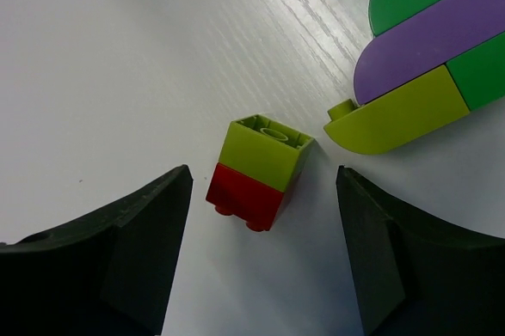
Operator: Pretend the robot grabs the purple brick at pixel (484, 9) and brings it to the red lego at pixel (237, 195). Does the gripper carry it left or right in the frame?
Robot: left
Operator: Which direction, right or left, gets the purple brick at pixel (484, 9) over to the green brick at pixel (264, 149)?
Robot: left
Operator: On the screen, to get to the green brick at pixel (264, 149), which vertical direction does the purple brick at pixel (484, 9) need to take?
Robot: down
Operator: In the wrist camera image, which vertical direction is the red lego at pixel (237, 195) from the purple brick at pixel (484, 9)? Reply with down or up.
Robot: down
